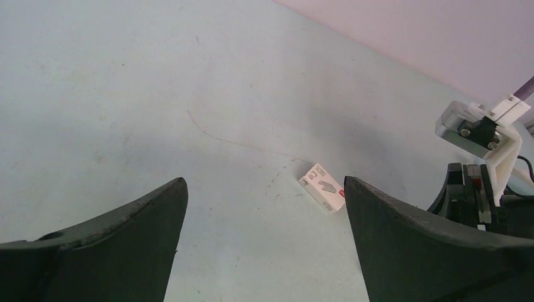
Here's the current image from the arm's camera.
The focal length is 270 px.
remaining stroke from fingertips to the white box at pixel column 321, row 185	8.4cm.
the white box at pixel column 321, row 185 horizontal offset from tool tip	Right by 6.2cm.
